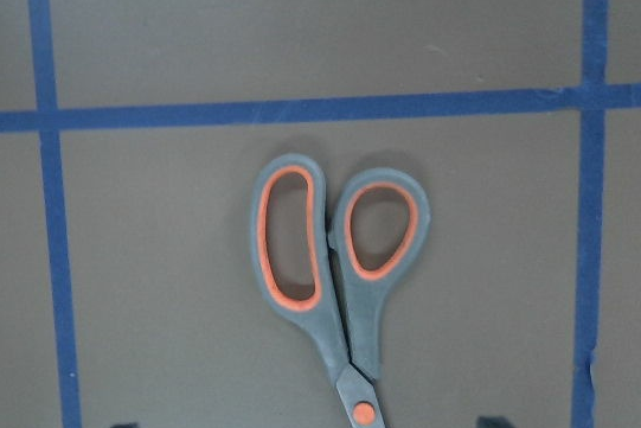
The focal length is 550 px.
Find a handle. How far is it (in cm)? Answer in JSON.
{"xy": [315, 314], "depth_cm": 25.0}
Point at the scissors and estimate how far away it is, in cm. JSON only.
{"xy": [352, 365], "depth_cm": 25.5}
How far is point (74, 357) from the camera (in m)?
0.27
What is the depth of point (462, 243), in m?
0.24
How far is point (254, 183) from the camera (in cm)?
25.1
